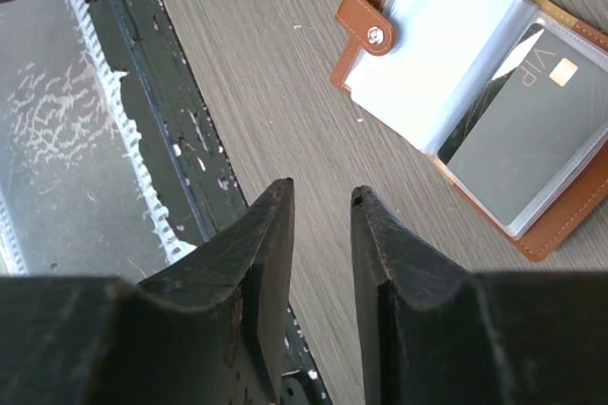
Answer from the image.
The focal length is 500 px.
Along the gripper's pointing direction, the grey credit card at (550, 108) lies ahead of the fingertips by 0.075 metres.
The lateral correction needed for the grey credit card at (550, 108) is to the right.
